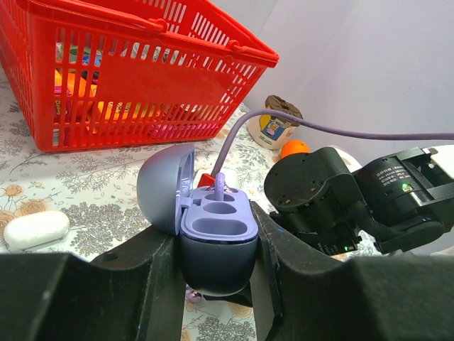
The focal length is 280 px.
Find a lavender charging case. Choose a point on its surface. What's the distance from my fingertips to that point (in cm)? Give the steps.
Where the fingertips would meet: at (218, 206), depth ≈ 14.9 cm
Lavender charging case: at (221, 246), depth ≈ 8.8 cm
Forward = object depth - fingertip depth = 8.8 - 14.9 = -6.1 cm
Right of the fingertips ≈ 0.1 cm
Down from the fingertips ≈ 0.5 cm
Distance = sqrt(forward^2 + right^2 + down^2) = sqrt((-6.1)^2 + 0.1^2 + 0.5^2) = 6.1 cm
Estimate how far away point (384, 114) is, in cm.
70.8
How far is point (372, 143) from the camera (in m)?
0.737
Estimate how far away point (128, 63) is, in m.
0.380
